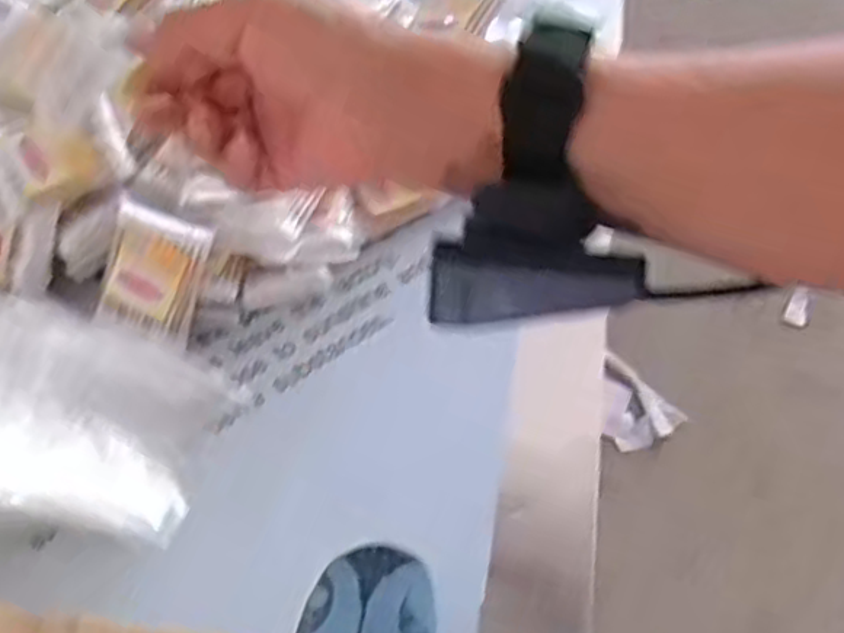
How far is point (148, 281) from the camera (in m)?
0.52
